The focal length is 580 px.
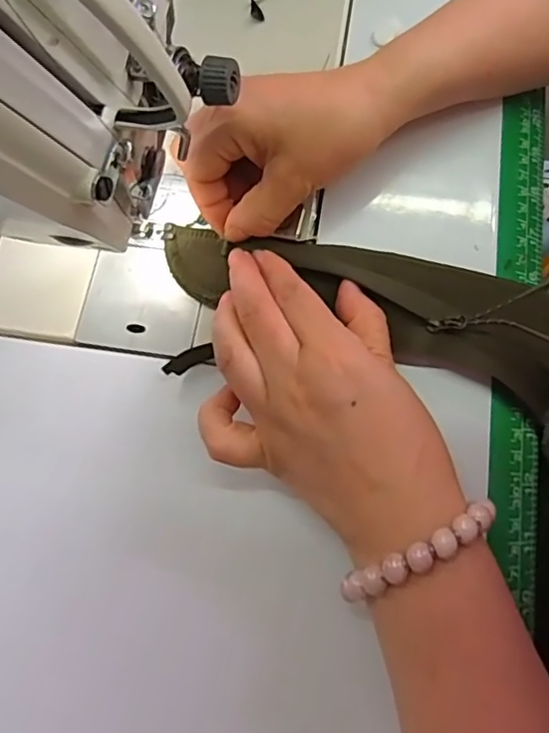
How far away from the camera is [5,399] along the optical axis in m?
0.341

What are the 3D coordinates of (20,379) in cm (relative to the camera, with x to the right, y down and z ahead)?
(-12.8, -0.3, 34.1)

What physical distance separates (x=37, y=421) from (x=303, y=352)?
153 millimetres

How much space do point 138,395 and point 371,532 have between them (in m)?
0.136

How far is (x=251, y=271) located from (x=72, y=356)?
0.108 meters

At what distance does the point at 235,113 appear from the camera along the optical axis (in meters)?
0.251

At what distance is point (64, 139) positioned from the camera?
164 mm

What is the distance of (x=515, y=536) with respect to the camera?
0.306 metres

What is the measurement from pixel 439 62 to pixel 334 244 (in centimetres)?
11.1

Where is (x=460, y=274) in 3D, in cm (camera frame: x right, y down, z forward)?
(9.8, -4.9, 29.3)

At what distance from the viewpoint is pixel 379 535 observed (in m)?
0.263

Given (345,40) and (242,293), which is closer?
(242,293)

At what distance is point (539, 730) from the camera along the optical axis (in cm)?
25.2

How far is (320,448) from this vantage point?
0.858 ft

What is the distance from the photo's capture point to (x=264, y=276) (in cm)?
29.3

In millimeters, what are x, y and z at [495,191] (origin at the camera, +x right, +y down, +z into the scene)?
(124, -97, 299)

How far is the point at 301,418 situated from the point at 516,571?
134 mm

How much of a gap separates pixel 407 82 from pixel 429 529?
194 mm

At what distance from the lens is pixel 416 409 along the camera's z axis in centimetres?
26.7

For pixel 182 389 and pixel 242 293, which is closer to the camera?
pixel 242 293
